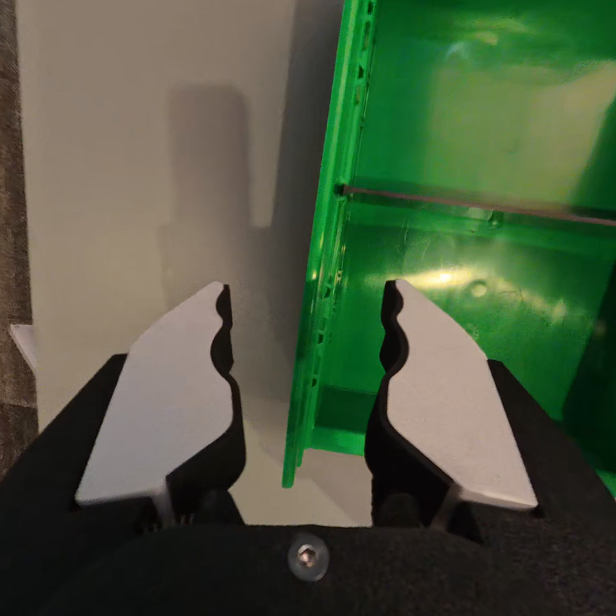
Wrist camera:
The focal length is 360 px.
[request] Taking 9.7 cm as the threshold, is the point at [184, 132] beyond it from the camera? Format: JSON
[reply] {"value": true}
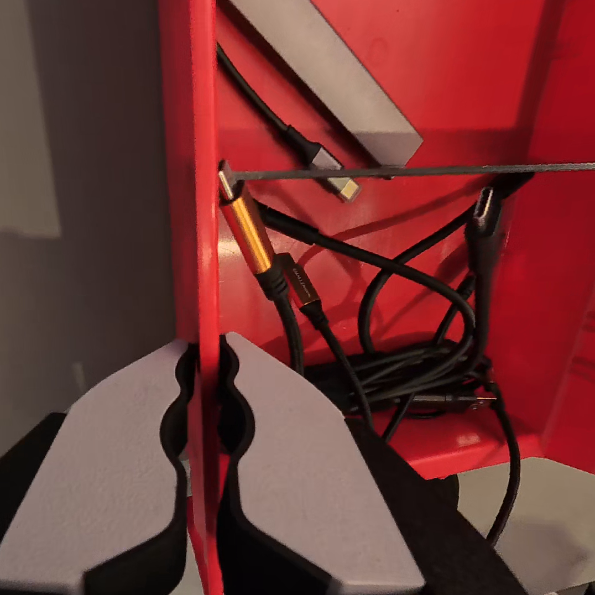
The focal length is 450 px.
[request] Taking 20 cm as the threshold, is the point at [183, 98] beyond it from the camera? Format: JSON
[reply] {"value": false}
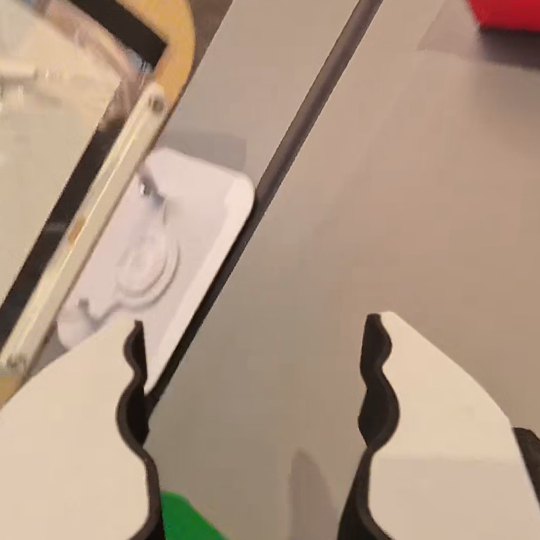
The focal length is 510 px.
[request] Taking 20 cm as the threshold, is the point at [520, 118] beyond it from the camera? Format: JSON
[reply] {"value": true}
